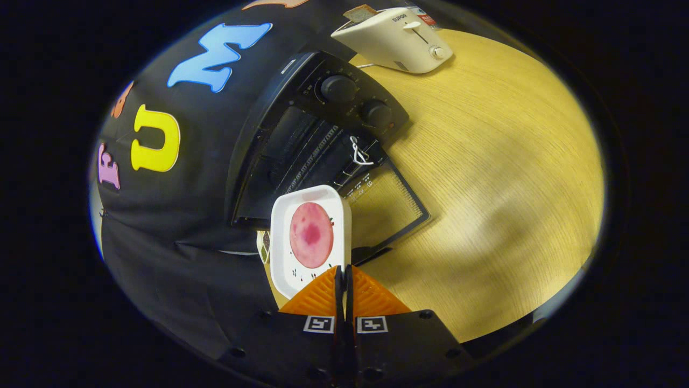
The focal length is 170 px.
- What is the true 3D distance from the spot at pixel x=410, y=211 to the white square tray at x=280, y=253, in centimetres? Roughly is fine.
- about 19 centimetres
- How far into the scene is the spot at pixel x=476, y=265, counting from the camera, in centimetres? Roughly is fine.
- about 14 centimetres
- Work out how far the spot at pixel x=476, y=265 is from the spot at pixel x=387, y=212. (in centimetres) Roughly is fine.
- about 15 centimetres
